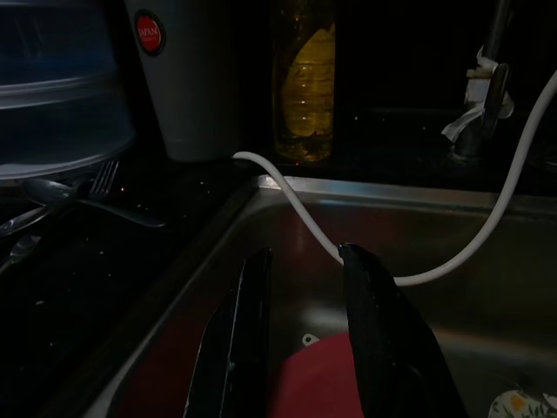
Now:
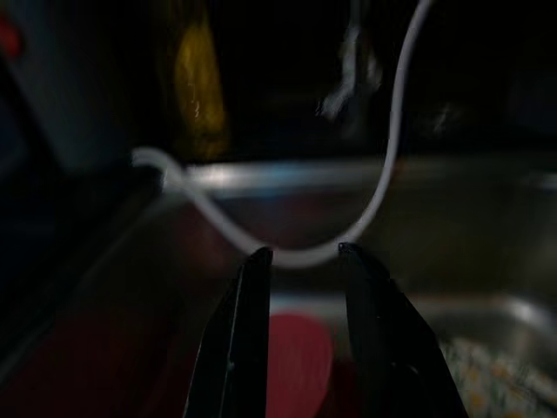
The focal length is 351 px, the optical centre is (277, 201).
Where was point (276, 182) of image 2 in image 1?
[378, 199]
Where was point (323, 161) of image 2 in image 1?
[431, 185]
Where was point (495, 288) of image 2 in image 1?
out of view
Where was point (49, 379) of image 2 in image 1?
[167, 369]
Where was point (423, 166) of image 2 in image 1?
[544, 206]
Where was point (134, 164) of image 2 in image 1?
[235, 156]
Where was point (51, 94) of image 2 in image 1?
[173, 85]
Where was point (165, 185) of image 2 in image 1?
[265, 182]
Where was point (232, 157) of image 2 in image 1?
[333, 166]
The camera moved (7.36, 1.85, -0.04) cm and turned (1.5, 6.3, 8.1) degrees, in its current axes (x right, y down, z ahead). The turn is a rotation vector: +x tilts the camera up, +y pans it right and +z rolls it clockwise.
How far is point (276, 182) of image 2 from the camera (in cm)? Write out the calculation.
Match in image 1: (378, 199)
Lens distortion: small
Corrected for the turn = (378, 199) rotated by (-1.5, -6.3, -8.1) degrees = (337, 197)
Disparity in x = 337 − 276 = 61 px
Pixels from centre = 337 − 277 = 60 px
Depth = (focal length × move right − pixels from centre × move ahead) ÷ disparity = (351 × 7.36 − 60 × (-0.04)) ÷ 61 = (2583.36 − (-2.4)) ÷ 61 = 2585.76 ÷ 61 = 42.4 cm
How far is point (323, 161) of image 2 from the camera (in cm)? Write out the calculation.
Match in image 1: (431, 185)
Lens distortion: small
Corrected for the turn = (431, 185) rotated by (-1.5, -6.3, -8.1) degrees = (384, 177)
Disparity in x = 384 − 323 = 61 px
Pixels from centre = 384 − 277 = 107 px
Depth = (focal length × move right − pixels from centre × move ahead) ÷ disparity = (351 × 7.36 − 107 × (-0.04)) ÷ 61 = (2583.36 − (-4.28)) ÷ 61 = 2587.64 ÷ 61 = 42.4 cm
